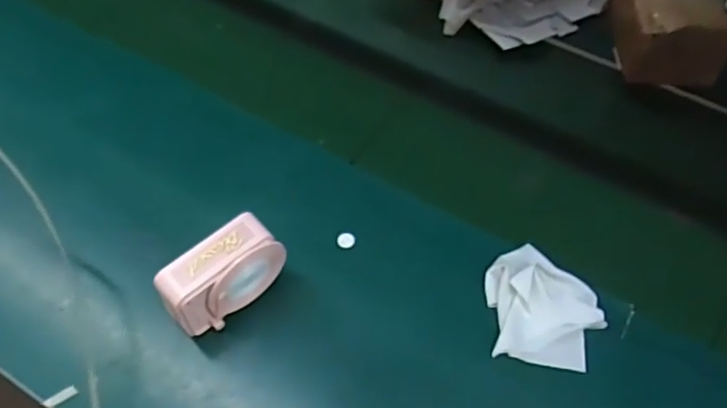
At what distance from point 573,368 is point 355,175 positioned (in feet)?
1.175

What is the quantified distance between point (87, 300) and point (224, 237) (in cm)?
20.0

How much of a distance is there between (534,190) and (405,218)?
19.0 centimetres

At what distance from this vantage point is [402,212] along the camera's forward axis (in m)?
0.783

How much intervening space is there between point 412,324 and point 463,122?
1.156 ft

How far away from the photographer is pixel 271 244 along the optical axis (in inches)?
26.04

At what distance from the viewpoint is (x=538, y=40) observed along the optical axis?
37.75 inches

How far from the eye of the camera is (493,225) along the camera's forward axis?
0.777 meters

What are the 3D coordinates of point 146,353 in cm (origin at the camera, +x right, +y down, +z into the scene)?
(-24.1, 16.7, 68.3)

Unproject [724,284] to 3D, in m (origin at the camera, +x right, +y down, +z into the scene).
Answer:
(0.447, 0.100, 0.762)

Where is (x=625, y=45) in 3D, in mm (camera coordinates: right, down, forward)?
(392, -238, 921)

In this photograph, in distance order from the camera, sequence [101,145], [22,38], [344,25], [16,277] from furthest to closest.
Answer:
1. [344,25]
2. [22,38]
3. [101,145]
4. [16,277]

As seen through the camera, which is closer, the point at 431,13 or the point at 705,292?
the point at 705,292

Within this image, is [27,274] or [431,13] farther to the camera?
[431,13]

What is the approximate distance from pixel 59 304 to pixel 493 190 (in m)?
0.545

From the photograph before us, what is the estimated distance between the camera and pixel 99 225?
0.748 meters

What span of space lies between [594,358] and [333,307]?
300mm

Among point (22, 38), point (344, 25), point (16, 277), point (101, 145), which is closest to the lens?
point (16, 277)

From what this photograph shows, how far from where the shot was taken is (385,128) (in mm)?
885

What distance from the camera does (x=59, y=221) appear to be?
738 mm

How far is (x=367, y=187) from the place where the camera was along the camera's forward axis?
0.812 metres

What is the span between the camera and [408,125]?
894 millimetres

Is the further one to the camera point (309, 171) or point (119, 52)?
point (119, 52)
